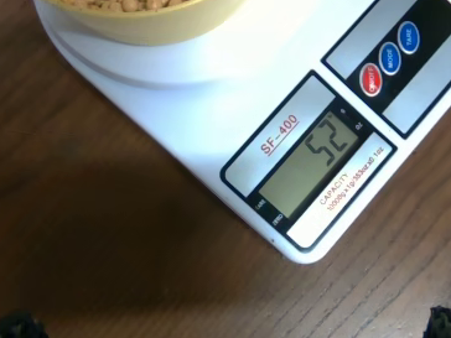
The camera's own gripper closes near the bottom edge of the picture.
fingertips to the bowl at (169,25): 2.5 cm to the left / 6.3 cm up / 9.0 cm forward
the white scale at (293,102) side relative to gripper (left/right): Right
planar fingertip move to the display: 4.3 cm to the right / 1.2 cm up
the white scale distance along gripper axis: 11.6 cm
